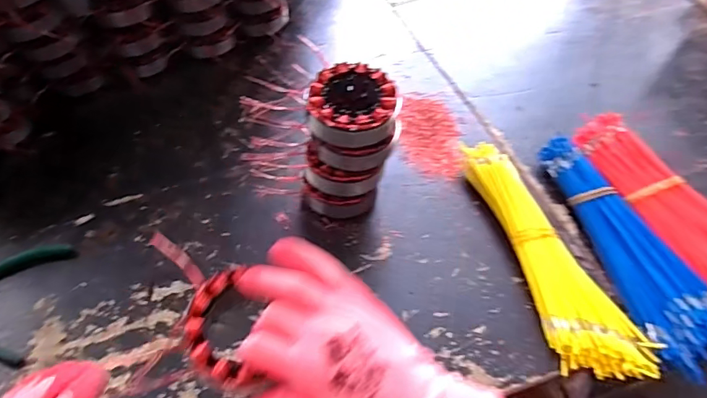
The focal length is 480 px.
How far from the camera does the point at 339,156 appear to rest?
47.6 centimetres

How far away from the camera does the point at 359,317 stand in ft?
0.999

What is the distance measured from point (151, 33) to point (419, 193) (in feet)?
1.451

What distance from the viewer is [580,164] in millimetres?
574

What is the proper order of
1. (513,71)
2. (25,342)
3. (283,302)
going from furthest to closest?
(513,71)
(25,342)
(283,302)

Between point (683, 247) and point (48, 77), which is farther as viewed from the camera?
point (48, 77)

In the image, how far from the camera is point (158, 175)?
22.71 inches

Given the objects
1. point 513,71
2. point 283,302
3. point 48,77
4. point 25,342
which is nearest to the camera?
point 283,302

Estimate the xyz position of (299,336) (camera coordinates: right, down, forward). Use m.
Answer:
(-0.035, 0.085, 0.293)

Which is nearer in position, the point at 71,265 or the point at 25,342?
the point at 25,342

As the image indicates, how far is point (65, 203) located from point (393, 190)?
399 mm

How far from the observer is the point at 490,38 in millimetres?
776

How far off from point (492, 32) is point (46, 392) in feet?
2.501

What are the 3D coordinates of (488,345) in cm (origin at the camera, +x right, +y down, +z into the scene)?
(12.1, 13.5, 46.8)

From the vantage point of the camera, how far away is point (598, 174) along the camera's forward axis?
0.570 meters

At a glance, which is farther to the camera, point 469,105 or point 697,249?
point 469,105

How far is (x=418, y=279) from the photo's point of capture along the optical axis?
19.94 inches

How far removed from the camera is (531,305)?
1.626 feet

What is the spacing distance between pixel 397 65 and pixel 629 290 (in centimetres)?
40.6

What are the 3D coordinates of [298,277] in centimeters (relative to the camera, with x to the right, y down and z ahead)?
(-3.8, 5.2, 31.7)

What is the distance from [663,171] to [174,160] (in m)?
0.561

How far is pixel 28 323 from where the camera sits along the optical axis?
1.456ft

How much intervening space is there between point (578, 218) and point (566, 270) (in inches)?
3.02
